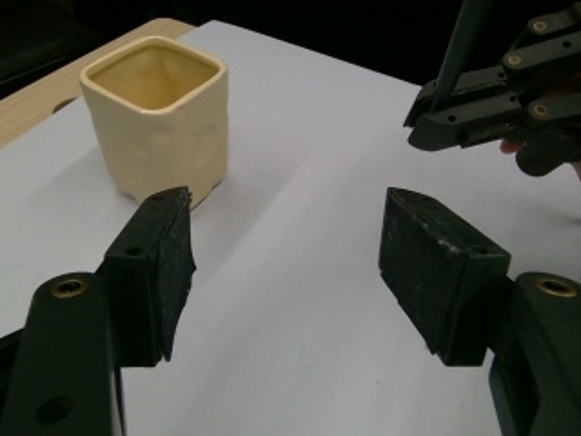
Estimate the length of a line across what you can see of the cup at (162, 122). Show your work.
Real span ≈ 9.6 cm
Edge pixels: (93, 122), (227, 122)
Apparent span = 227 - 93 = 134 px
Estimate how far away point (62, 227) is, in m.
0.32
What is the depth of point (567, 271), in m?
0.32
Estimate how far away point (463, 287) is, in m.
0.07
